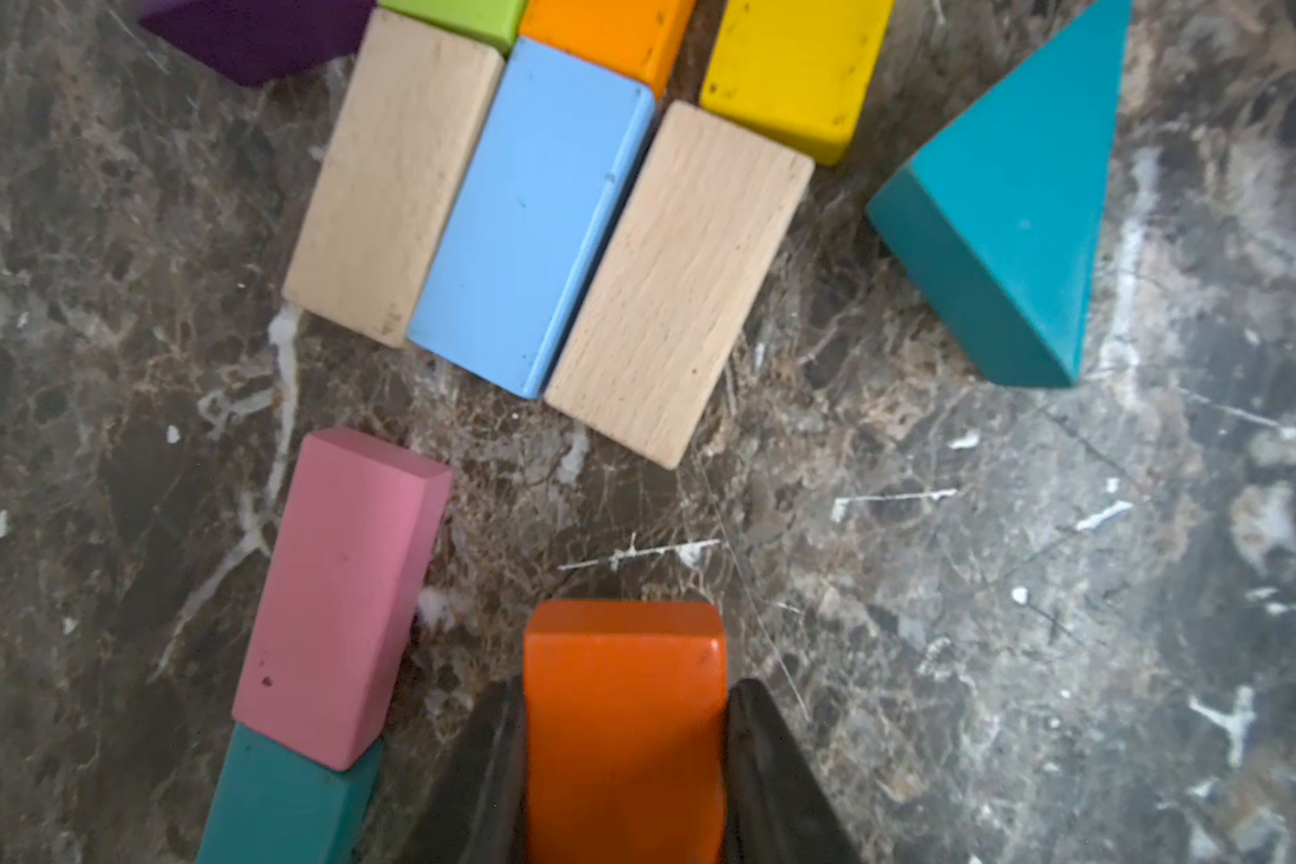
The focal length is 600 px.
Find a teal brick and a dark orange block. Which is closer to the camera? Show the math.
Teal brick: at (279, 821), depth ≈ 12.7 cm
Dark orange block: at (624, 756), depth ≈ 8.2 cm
Depths: 8.2 < 12.7
Closer: dark orange block
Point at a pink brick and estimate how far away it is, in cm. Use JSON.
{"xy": [341, 597], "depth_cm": 12.4}
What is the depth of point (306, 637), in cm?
12.5
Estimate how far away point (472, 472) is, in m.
0.135
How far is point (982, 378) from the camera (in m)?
0.118
